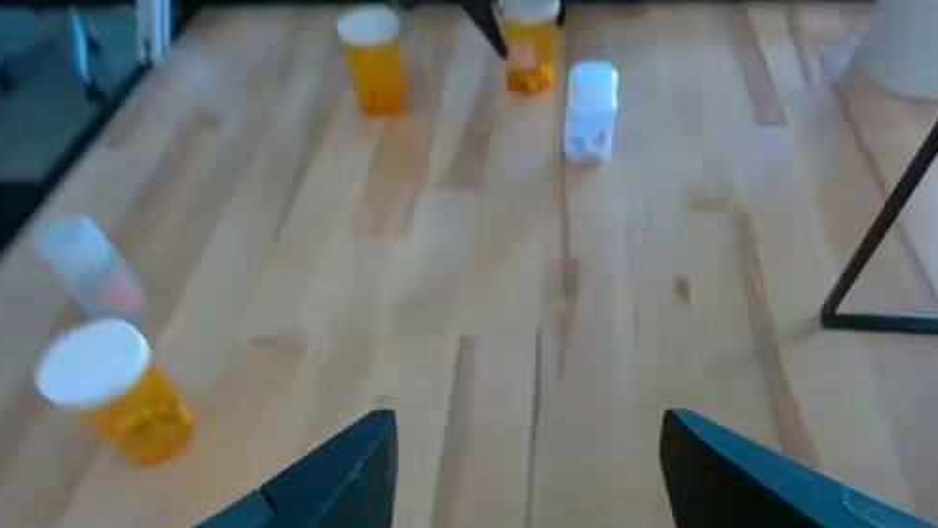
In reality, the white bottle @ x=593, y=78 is 3.3 centimeters wide.
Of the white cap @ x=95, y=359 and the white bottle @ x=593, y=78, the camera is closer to the white cap.
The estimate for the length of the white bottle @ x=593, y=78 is 6.5 centimeters.
